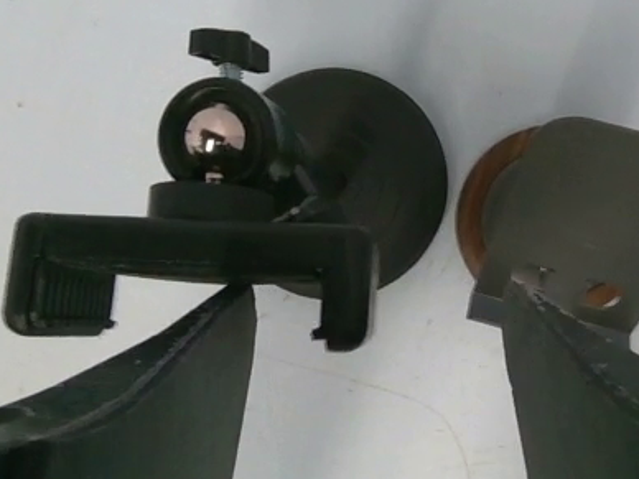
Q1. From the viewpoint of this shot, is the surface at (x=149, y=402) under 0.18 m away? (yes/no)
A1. Yes

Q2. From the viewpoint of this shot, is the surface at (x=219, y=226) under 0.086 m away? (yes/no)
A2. No

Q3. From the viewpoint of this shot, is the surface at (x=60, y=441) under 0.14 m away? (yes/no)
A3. Yes

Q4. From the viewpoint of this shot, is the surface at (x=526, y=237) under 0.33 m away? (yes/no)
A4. Yes

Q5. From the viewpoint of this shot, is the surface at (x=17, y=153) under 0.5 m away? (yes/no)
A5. Yes

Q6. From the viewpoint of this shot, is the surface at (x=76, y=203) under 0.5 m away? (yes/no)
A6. Yes

